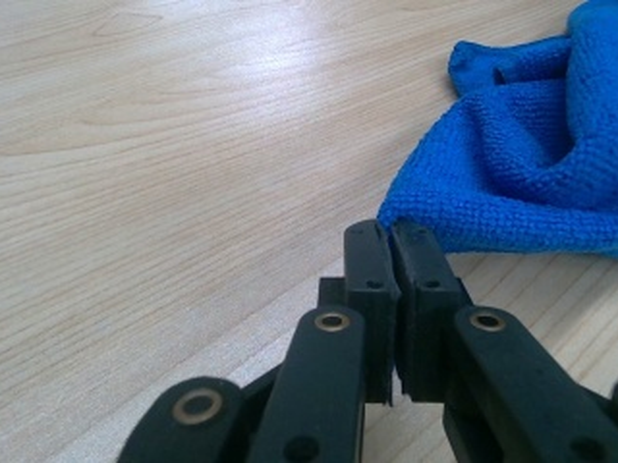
(1) How far off is the spot at (331, 151) from whoever took this picture?
A) 16.4 centimeters
B) 31.3 centimeters
Solution: A) 16.4 centimeters
(2) depth of the spot at (37, 170)
A) 23.7 centimeters
B) 15.0 centimeters
Solution: B) 15.0 centimeters
(3) How far away from the viewer does the spot at (163, 87) sit?
A) 8.6 centimeters
B) 17.8 centimeters
Solution: B) 17.8 centimeters
(4) Depth order question: does the spot at (95, 431) come after the spot at (350, 286) going away from the camera?
A) No
B) Yes
Solution: B) Yes
(5) Estimate how far from the lens the spot at (460, 68) is.
A) 8.9 centimeters
B) 18.9 centimeters
Solution: B) 18.9 centimeters
(6) Not the pixel distance, the real one: how far is the spot at (350, 286) from the spot at (460, 68)?
A) 3.6 centimeters
B) 1.8 centimeters
C) 7.5 centimeters
D) 15.4 centimeters
Solution: D) 15.4 centimeters
(7) Quick sanity check: the spot at (367, 436) more than 20 centimeters out from the camera?
A) Yes
B) No
Solution: B) No
